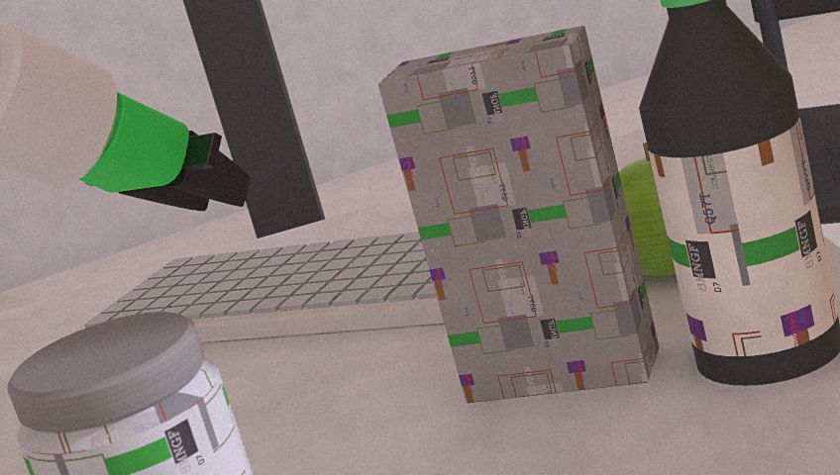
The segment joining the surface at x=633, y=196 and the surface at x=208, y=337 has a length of twenty-nine centimetres.
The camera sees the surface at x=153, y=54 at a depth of four hundred twenty-one centimetres.
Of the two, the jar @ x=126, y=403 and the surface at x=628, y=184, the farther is the surface at x=628, y=184.
